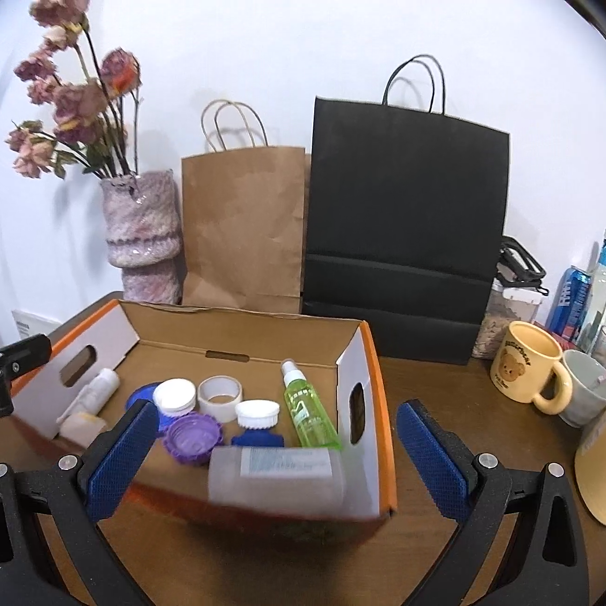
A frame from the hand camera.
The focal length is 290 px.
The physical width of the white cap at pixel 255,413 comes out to 4cm.
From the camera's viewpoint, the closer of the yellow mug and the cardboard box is the yellow mug.
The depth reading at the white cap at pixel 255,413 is 24cm.
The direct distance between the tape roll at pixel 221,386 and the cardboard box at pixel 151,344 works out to 15cm.
